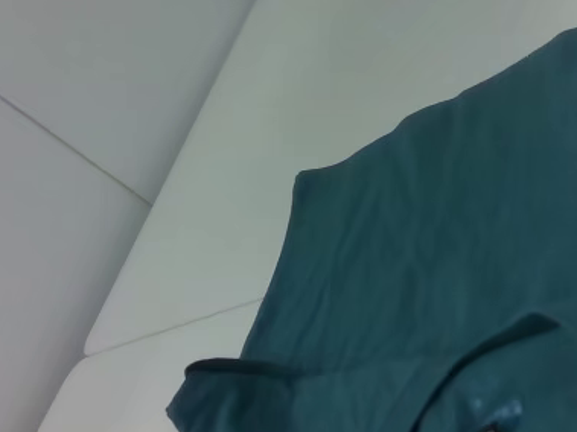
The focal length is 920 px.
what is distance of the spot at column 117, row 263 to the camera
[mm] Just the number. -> 1086
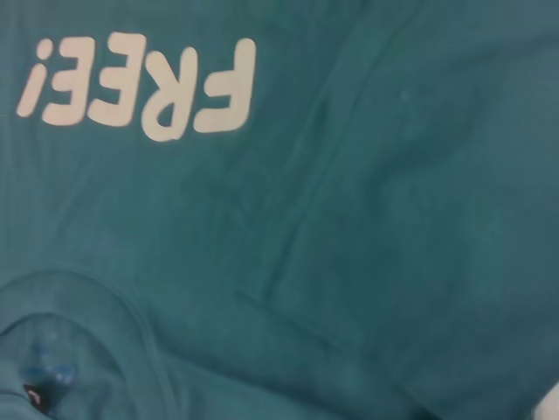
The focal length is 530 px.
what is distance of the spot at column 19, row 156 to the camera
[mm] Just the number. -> 336
